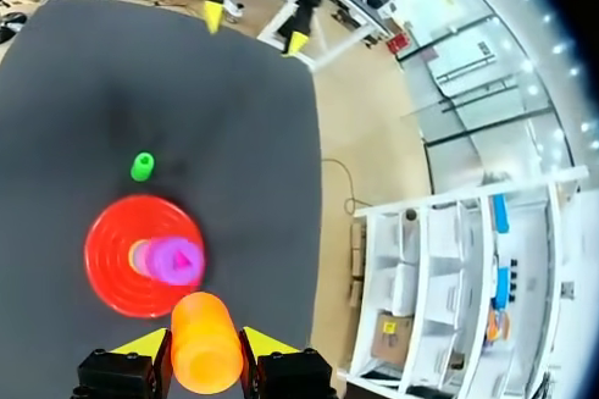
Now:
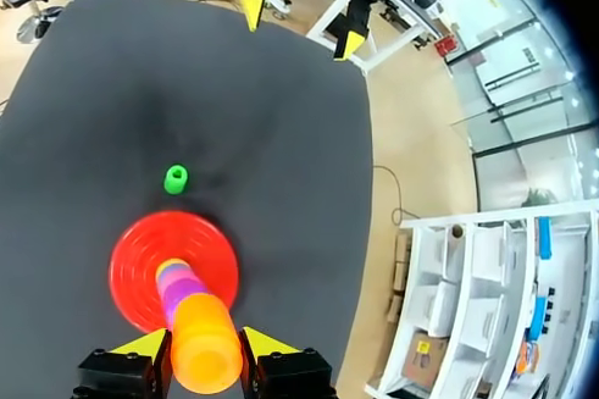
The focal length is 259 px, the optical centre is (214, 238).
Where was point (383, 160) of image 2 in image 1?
[333, 153]
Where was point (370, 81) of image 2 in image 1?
[317, 77]
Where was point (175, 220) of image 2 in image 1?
[143, 204]
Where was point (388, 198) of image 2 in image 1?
[340, 188]
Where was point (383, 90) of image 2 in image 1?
[332, 88]
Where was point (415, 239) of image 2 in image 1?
[369, 226]
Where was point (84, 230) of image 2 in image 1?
[58, 219]
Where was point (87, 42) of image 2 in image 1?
[57, 44]
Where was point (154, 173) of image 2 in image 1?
[122, 162]
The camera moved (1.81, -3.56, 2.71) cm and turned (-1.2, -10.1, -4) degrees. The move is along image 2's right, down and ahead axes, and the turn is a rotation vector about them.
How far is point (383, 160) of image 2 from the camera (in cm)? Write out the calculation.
Same point in image 1: (333, 153)
Lens distortion: too large to triangulate
Depth ≈ 127.1 cm
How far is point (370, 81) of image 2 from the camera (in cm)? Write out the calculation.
Same point in image 1: (317, 77)
Lens distortion: too large to triangulate
Depth ≈ 129.2 cm
